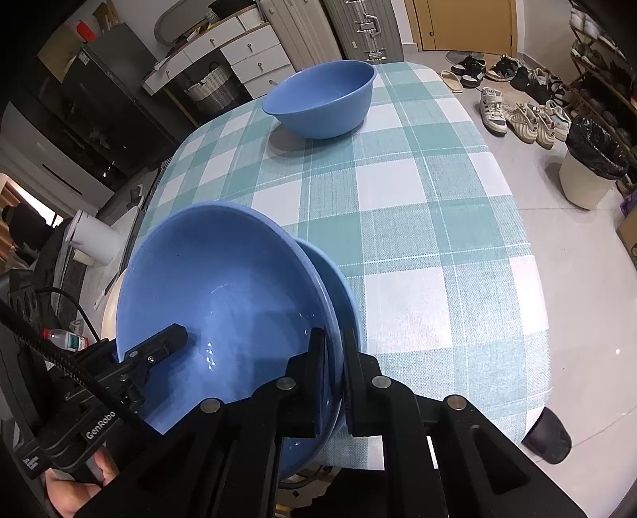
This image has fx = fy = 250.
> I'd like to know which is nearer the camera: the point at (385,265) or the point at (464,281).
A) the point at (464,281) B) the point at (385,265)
A
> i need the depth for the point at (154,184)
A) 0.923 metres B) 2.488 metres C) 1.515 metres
C
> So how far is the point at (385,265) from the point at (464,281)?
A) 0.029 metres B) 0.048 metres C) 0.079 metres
C
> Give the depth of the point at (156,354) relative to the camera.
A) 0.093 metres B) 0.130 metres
B
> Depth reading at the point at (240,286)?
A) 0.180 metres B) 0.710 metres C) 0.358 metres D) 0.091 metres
A
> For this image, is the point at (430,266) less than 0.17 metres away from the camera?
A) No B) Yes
A
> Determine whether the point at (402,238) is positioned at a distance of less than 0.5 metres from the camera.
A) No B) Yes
B
